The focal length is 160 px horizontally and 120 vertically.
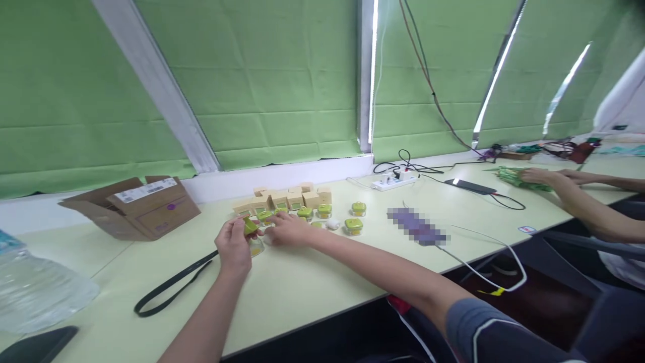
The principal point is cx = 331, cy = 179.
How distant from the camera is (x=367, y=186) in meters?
0.734

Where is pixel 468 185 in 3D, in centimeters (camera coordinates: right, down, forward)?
(59.1, 3.6, 69.6)

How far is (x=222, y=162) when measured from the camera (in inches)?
28.74

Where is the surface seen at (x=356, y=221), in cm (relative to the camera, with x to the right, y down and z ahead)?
(6.8, 15.1, 43.8)

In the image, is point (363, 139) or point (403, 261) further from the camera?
point (363, 139)

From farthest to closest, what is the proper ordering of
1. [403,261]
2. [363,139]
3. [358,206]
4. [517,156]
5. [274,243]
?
[517,156] → [363,139] → [358,206] → [274,243] → [403,261]

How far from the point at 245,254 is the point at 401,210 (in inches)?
16.70

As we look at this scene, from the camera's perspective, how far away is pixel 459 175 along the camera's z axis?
81.6 cm

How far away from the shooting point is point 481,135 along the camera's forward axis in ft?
3.375

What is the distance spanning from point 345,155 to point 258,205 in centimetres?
55.8

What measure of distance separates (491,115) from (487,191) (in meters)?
0.752

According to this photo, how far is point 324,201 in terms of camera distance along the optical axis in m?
0.607

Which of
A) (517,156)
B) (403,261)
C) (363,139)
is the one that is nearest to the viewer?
(403,261)

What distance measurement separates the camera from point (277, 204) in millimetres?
573

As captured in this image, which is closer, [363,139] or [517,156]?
[363,139]

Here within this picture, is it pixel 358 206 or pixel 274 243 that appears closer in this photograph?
pixel 274 243

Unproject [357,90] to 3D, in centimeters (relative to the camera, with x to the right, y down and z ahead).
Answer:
(11.9, -55.3, 74.9)

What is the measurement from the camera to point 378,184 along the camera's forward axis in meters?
0.719

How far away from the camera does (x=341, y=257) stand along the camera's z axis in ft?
0.959

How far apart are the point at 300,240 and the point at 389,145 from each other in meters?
0.776

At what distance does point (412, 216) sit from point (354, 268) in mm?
273

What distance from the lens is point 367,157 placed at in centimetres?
85.2

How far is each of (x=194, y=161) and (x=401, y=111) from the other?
0.977 meters
